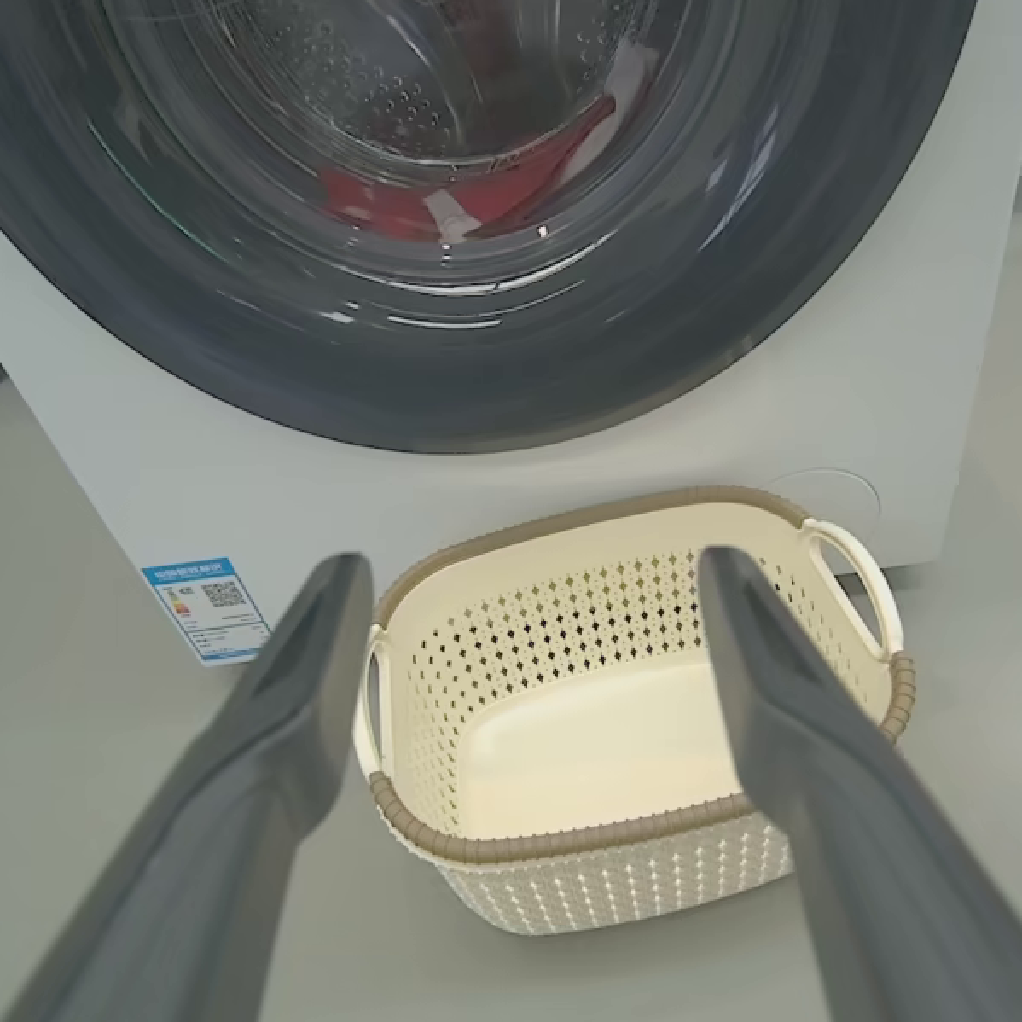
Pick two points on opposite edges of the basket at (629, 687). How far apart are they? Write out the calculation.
Actual size ≈ 23.2 cm
Edge pixels: (585, 511), (684, 907)
Apparent size = √((684 - 585)² + (907 - 511)²) = 408 px
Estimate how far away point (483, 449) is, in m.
0.48
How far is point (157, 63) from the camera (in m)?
0.40
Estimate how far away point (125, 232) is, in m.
0.41
